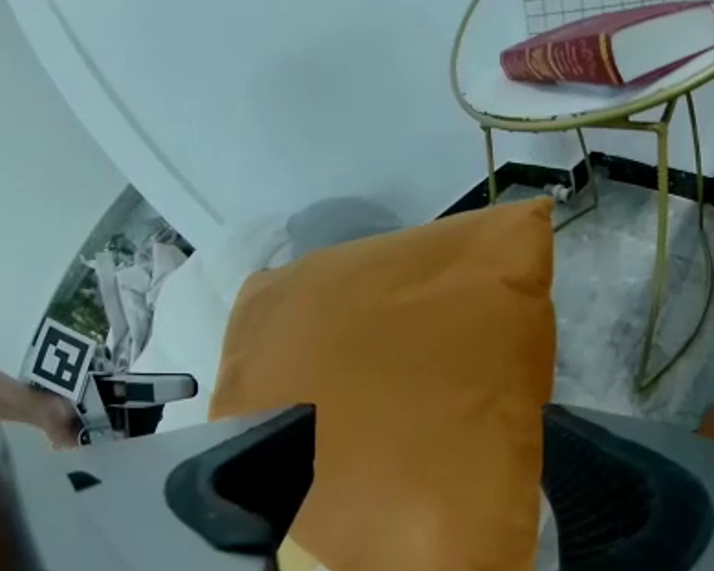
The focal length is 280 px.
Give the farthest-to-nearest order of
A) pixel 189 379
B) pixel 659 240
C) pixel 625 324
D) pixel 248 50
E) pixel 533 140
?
pixel 533 140
pixel 248 50
pixel 625 324
pixel 189 379
pixel 659 240

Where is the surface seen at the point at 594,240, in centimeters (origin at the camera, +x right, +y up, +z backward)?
(59.4, 11.2, -52.6)

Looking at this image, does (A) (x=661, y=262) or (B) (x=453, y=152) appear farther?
(B) (x=453, y=152)

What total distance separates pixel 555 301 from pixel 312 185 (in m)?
0.685

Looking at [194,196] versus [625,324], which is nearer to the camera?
[625,324]

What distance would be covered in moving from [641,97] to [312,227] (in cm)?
51.1

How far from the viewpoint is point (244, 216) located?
71.7cm

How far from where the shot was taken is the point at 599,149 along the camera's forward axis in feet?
1.778

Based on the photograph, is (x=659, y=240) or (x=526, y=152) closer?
(x=659, y=240)

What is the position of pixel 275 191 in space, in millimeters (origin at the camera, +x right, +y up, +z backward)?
(-219, 242, -710)

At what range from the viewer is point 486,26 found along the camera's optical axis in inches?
14.99

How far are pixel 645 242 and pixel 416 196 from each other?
662 millimetres

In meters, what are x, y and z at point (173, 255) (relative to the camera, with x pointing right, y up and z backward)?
(-0.522, 0.078, -0.745)

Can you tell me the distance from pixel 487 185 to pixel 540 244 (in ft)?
2.706

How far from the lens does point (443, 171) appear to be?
0.807m

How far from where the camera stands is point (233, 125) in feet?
1.997

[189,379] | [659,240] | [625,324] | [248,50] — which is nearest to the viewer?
[659,240]

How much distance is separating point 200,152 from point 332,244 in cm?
44.8

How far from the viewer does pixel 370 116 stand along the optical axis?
0.678m

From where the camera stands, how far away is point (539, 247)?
18.1 cm

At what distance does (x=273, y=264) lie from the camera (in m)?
0.565

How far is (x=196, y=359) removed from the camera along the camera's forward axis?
0.622 metres

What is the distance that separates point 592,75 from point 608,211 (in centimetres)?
60.3
